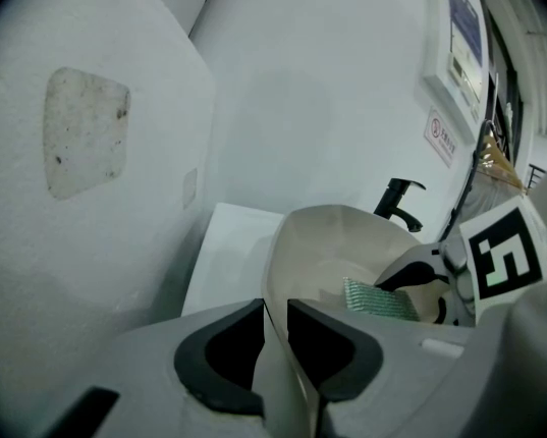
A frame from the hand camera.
If you stretched a string from the spot at (278, 155) straight to the spot at (373, 141), how long would it be?
(A) 362 mm
(B) 244 mm
(B) 244 mm
Estimate, in the real 3D scene, the distance from the spot at (210, 231) to the spot at (264, 196).
(A) 83 mm
(B) 151 mm
(C) 273 mm
(B) 151 mm
Along the viewing direction, how far away is the spot at (264, 196)?
(A) 344 mm
(B) 591 mm
(A) 344 mm
Depth estimate for the spot at (229, 208), please.
(A) 695 mm
(B) 466 mm
(C) 313 mm
(C) 313 mm
Tell me the distance from the viewpoint to the spot at (373, 141).
(A) 117 mm
(B) 194 mm
(C) 321 mm
(D) 533 mm
(C) 321 mm
please estimate depth for the spot at (281, 164)
(A) 319 mm
(B) 557 mm
(C) 974 mm
(D) 182 mm
(A) 319 mm
